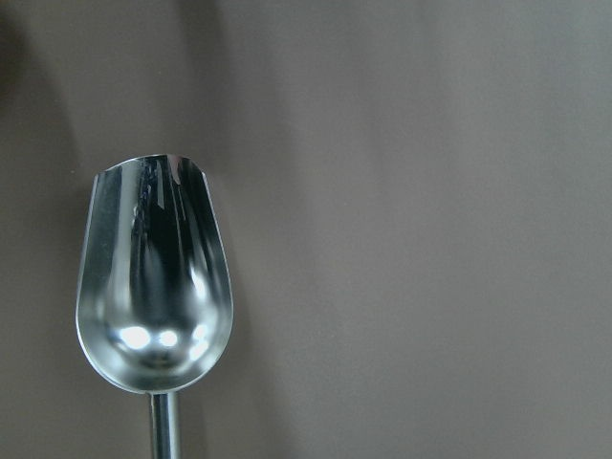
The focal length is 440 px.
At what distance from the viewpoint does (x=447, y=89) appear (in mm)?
288

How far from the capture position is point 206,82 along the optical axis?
287mm

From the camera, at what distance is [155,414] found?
27.3 cm

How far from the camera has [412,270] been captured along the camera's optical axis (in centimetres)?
30.7

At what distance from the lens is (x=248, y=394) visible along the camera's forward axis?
320 mm

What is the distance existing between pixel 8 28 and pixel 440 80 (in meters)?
0.281

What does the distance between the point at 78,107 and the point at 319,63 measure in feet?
0.526

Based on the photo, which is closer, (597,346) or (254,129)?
(254,129)

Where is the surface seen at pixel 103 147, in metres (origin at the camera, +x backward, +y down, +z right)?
(-0.293, -0.053, -0.135)

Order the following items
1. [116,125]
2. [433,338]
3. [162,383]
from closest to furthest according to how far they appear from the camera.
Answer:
[162,383] → [116,125] → [433,338]

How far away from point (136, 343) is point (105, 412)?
8.5cm

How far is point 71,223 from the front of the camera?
0.987 ft

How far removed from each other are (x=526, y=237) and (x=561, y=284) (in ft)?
0.141

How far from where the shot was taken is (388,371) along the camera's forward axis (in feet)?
1.042

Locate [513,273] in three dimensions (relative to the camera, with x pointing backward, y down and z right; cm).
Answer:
(-30.7, 3.1, 14.4)

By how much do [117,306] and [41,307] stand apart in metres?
0.075

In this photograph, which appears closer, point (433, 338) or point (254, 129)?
point (254, 129)

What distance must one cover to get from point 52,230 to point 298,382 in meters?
0.202

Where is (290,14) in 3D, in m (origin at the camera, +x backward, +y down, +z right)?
(-0.281, -0.136, -0.011)

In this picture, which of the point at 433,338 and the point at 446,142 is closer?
the point at 446,142

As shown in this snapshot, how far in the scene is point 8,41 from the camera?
28.3cm

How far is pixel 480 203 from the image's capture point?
30.0cm

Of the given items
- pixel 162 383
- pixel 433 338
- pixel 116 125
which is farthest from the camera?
pixel 433 338
